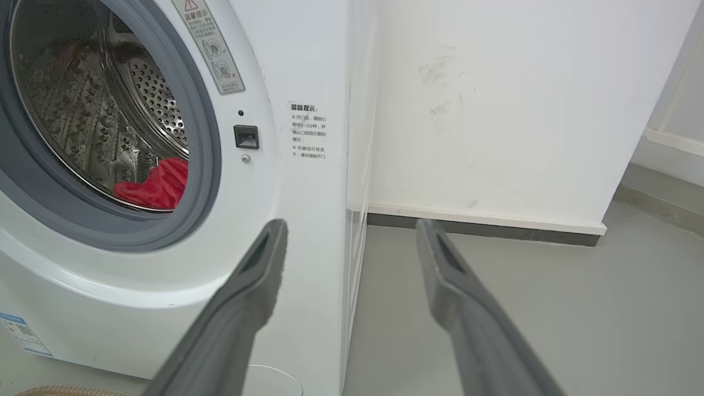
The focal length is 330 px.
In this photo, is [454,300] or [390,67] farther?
[390,67]

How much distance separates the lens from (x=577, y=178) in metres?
0.874

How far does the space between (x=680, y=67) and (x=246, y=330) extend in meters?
1.546

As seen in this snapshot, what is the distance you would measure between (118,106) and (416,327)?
0.800m

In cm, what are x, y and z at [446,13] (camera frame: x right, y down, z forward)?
(20.6, -40.8, 73.5)

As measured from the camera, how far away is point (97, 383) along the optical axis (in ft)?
1.829

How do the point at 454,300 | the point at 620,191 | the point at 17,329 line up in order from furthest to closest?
the point at 620,191
the point at 17,329
the point at 454,300

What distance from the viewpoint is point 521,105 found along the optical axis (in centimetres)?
80.8

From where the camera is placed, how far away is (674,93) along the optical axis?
3.625 ft

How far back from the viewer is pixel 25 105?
43.3cm

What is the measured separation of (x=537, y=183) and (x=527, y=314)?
35.4 cm

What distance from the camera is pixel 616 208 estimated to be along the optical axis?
3.808 ft

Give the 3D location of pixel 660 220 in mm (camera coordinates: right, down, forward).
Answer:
(1057, 75, 1102)

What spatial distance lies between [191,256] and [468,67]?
71.7cm

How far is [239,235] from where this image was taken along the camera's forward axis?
1.239ft

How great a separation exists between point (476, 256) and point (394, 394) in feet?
1.549

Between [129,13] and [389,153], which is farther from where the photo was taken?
[389,153]

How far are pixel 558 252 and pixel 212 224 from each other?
0.955m

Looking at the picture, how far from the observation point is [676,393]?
0.581 meters

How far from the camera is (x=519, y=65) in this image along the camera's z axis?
30.16 inches

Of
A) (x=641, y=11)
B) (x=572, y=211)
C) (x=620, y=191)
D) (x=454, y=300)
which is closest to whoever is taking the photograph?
(x=454, y=300)

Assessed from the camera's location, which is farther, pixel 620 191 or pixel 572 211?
pixel 620 191

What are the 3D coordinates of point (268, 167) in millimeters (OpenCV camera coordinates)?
(-83, -30, 325)
